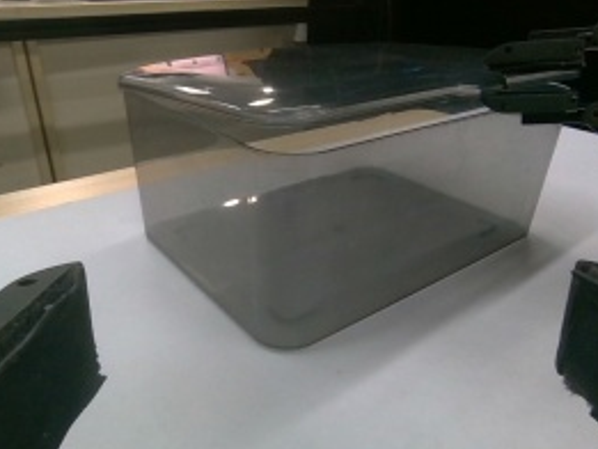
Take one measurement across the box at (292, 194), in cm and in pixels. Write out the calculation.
Actual span: about 24.9 cm
Endpoints: (146, 219), (550, 151)
Apparent span = sqrt((550 - 146)^2 + (219 - 151)^2) = 410 px
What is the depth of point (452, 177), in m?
0.249
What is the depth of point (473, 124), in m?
0.239
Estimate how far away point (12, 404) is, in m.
0.067
